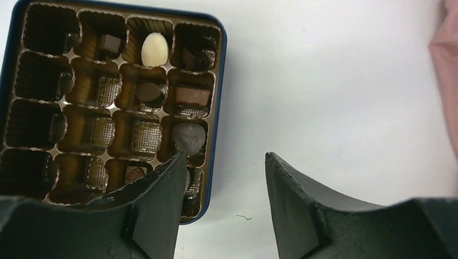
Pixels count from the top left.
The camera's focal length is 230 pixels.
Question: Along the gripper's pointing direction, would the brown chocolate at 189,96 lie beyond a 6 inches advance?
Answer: no

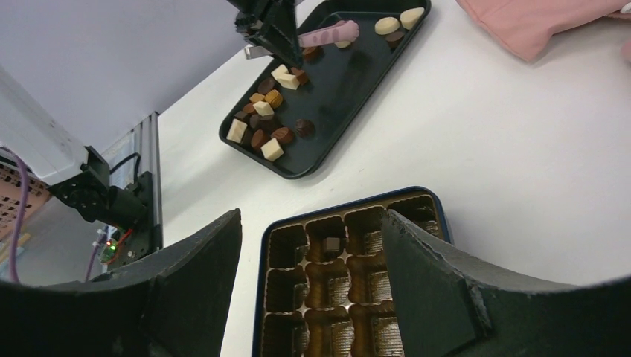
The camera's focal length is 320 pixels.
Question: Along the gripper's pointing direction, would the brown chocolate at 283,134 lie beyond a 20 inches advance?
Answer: no

